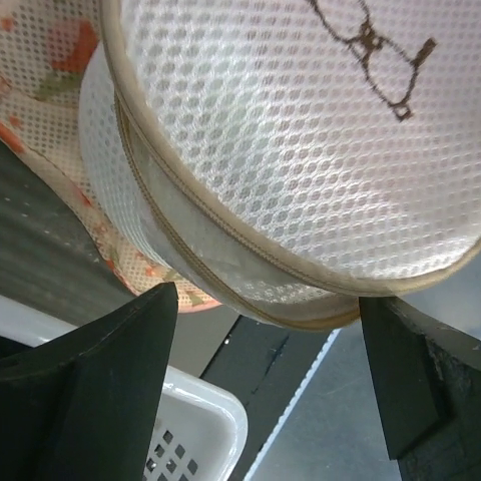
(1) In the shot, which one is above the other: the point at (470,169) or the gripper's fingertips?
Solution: the point at (470,169)
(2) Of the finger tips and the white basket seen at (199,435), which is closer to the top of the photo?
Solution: the finger tips
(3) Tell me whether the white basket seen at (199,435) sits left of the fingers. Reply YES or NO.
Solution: YES
